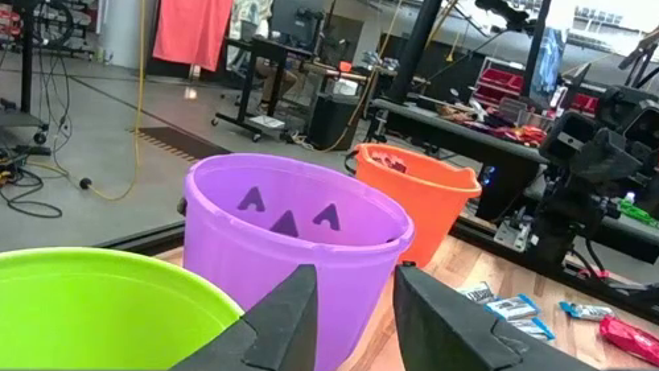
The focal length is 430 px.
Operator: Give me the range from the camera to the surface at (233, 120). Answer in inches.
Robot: about 180.4 in
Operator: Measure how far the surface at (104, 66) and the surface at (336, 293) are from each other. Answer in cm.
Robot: about 612.3 cm
